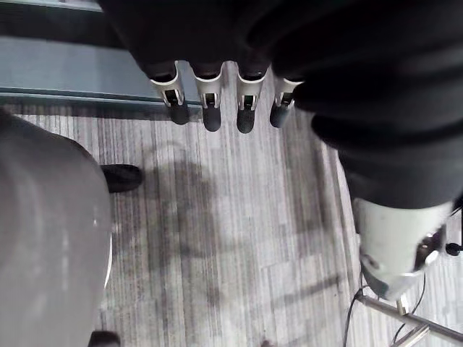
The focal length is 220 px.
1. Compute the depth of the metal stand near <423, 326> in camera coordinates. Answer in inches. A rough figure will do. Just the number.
23
